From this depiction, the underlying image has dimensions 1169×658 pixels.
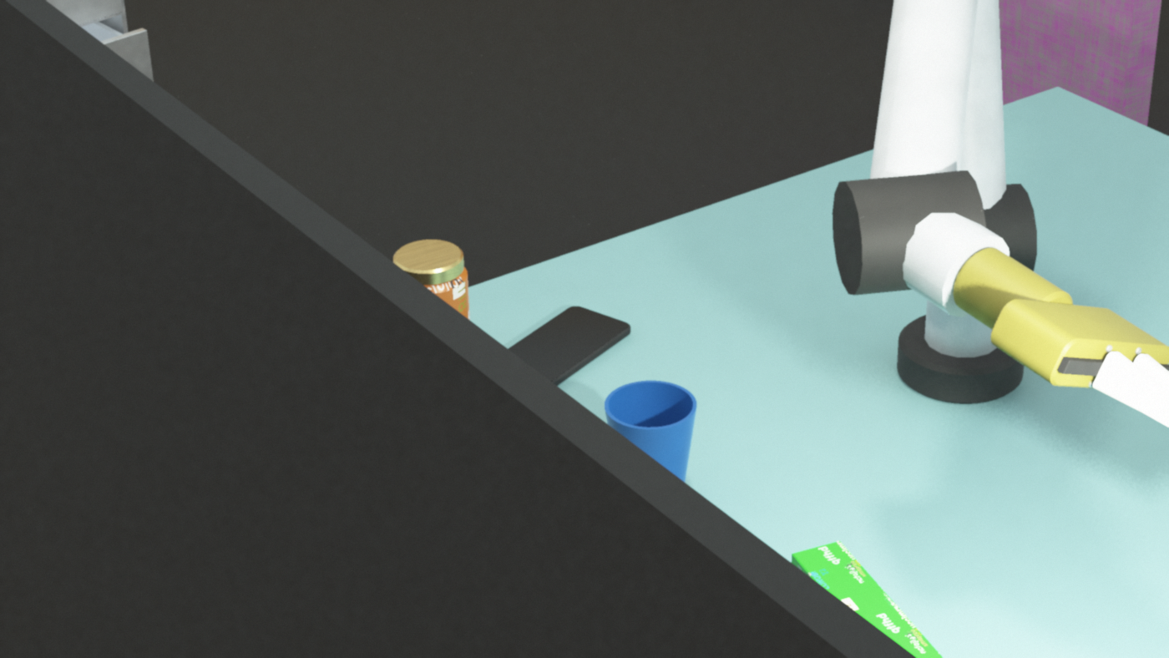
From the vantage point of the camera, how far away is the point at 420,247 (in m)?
1.889

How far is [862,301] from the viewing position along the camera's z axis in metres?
2.047

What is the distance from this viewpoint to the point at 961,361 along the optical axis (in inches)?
74.11

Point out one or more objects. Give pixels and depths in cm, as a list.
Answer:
- phone [569,342]: 197.8 cm

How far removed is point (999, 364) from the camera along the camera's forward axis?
1878 mm

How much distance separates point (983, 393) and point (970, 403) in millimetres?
15

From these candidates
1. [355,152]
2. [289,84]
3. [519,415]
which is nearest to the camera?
[519,415]

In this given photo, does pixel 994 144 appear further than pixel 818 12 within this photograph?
No

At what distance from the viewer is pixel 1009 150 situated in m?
2.319

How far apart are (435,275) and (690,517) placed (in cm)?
100.7

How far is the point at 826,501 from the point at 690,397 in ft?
0.456

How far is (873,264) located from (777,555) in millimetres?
727

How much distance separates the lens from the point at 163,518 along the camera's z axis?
1.416 metres

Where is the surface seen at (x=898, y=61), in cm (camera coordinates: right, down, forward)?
(23.4, -20.0, 165.4)

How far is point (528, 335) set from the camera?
1.992 meters

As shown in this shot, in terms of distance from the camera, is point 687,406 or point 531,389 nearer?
point 531,389

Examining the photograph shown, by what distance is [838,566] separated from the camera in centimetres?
153.4

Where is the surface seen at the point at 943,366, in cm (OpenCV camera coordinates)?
(30.4, 3.1, 187.7)
